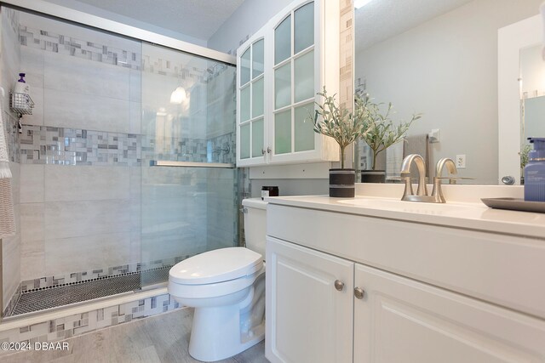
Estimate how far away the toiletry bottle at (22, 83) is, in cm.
180.4
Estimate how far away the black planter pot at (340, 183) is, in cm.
121.1
